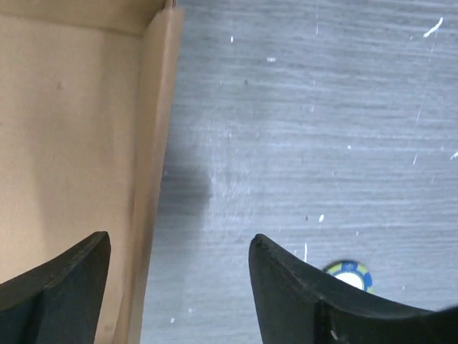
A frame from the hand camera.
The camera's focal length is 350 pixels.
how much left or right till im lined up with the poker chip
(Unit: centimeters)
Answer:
right: 10.3cm
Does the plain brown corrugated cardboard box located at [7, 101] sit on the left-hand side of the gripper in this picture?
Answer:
yes
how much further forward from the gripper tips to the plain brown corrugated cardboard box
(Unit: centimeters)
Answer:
5.3cm
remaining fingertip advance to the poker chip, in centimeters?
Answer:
1.9cm
